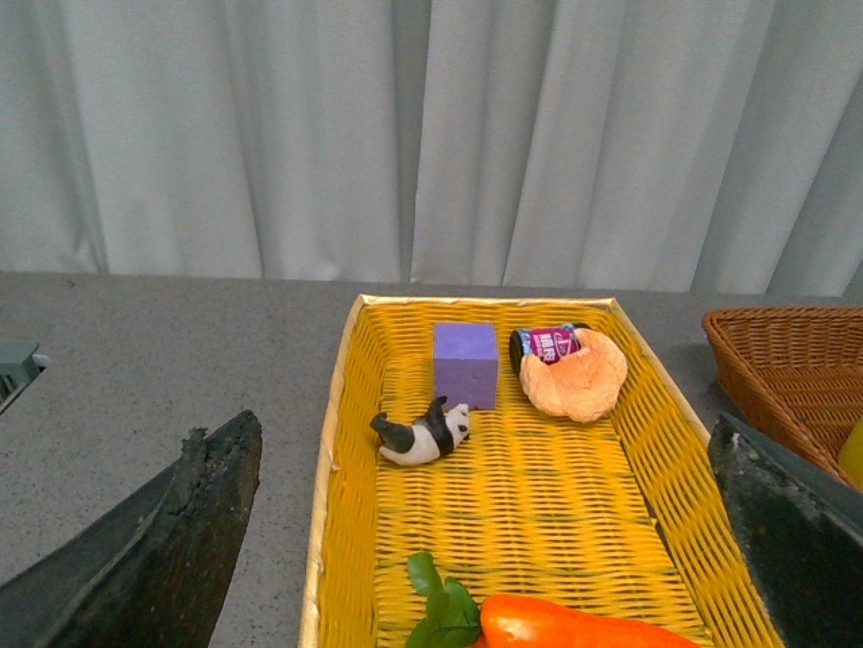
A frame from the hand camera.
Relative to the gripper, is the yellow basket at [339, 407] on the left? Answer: Yes.
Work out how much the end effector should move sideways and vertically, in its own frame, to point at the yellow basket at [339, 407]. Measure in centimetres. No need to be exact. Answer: Left by 8 centimetres, down by 19 centimetres.
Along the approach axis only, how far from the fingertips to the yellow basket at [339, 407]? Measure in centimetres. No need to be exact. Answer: 25 centimetres.
